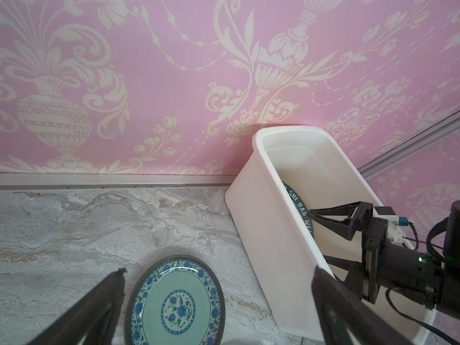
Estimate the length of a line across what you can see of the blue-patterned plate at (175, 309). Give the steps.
True span ≈ 14.7 cm
Edge pixels: (129, 300), (223, 300)
Span in the image = 223 - 129 = 94 px
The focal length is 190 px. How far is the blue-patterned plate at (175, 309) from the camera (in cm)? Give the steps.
Depth = focal length * true span / span in the image = 190 * 14.7 / 94 = 29.7 cm
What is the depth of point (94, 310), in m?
0.073
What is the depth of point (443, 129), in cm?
53.9
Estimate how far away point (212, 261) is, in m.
0.367
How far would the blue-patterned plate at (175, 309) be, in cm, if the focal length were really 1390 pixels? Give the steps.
Depth = focal length * true span / span in the image = 1390 * 14.7 / 94 = 217.4 cm
